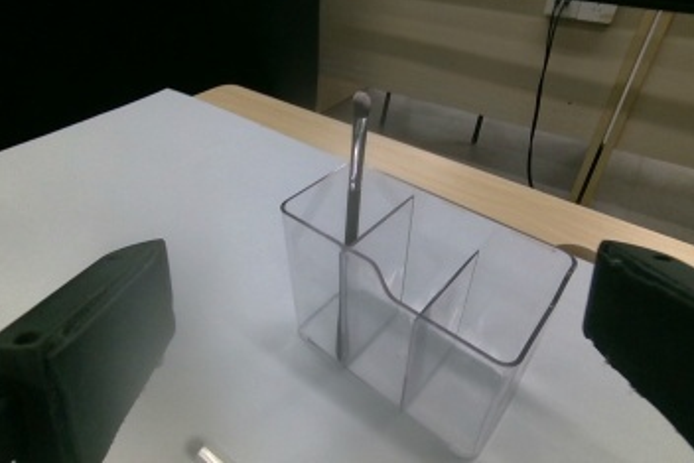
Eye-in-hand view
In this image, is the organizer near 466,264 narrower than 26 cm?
yep
